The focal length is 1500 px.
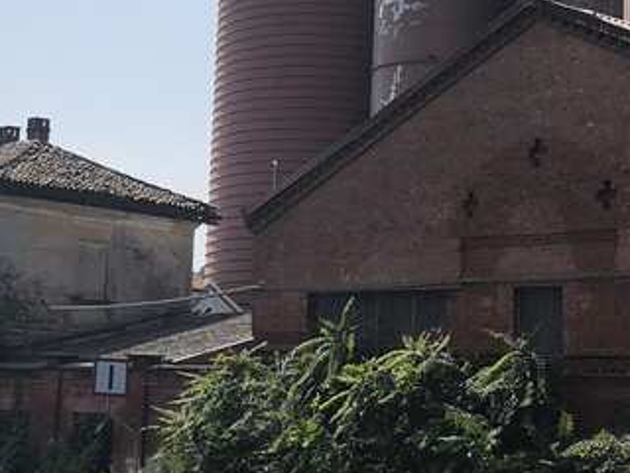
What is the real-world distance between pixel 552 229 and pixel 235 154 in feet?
63.3

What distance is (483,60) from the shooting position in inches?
810

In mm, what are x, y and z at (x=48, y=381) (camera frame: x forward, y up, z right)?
(26002, -2517, -4636)

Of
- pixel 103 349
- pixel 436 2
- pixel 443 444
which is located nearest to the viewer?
pixel 443 444

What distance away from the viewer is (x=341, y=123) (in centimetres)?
3705

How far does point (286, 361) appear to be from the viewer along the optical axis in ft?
70.7

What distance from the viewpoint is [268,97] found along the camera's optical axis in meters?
37.5

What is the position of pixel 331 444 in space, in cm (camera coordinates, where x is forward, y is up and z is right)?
(1940, -264, 20)

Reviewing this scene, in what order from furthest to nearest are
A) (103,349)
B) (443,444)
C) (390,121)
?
(103,349) > (390,121) > (443,444)

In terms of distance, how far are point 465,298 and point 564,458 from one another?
3410 millimetres

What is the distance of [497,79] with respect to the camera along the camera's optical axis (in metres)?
20.4

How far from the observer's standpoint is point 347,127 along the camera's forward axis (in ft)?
121

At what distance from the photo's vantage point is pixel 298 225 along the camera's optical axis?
2297 centimetres

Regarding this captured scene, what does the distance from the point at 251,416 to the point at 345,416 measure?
73.3 inches

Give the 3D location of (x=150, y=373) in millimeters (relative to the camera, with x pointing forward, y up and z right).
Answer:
(23822, -2167, -2609)

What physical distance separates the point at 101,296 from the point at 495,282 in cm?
1230

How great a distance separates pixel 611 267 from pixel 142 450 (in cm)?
856

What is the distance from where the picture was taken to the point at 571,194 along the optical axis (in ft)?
63.1

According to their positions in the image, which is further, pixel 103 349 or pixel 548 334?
pixel 103 349

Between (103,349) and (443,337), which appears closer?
(443,337)

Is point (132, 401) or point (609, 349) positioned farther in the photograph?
point (132, 401)

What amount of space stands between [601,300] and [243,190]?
19.6 m

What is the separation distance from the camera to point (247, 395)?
21152mm
